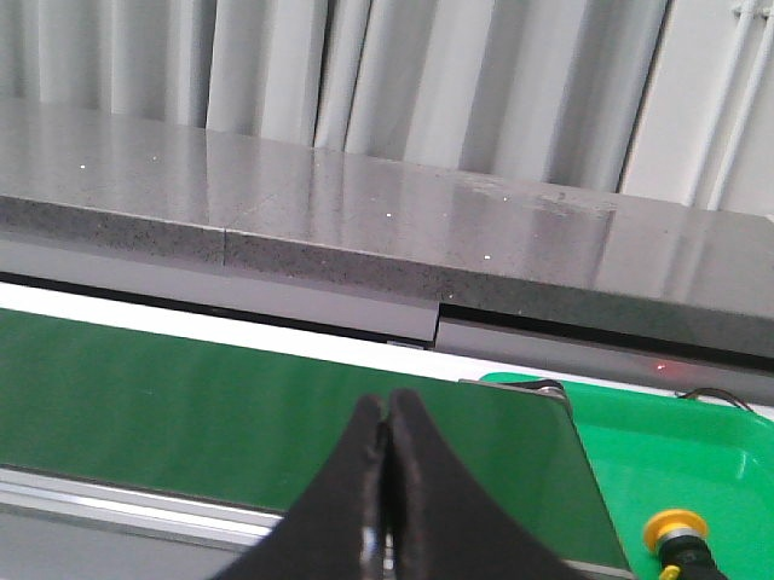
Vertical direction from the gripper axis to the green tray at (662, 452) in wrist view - down
